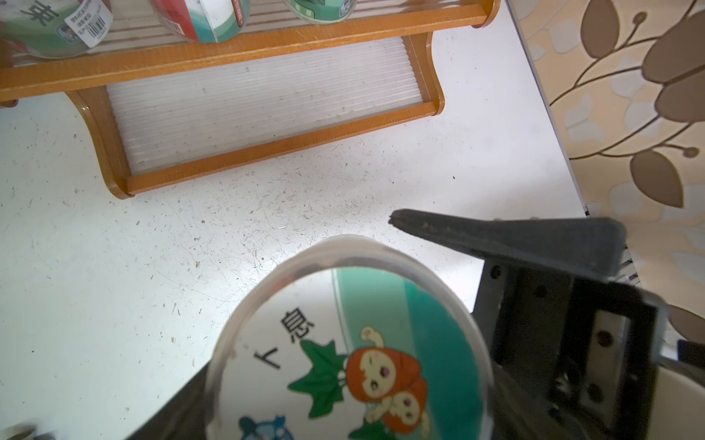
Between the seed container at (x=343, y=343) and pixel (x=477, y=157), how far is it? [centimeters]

around 48.3 centimeters

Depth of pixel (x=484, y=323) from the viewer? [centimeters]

around 13.2 centimeters

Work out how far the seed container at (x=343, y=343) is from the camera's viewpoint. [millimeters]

around 66 millimeters

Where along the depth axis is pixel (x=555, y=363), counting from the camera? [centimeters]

around 10.1 centimeters

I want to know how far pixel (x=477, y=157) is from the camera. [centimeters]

around 46.2 centimeters

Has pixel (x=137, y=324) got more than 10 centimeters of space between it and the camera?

yep

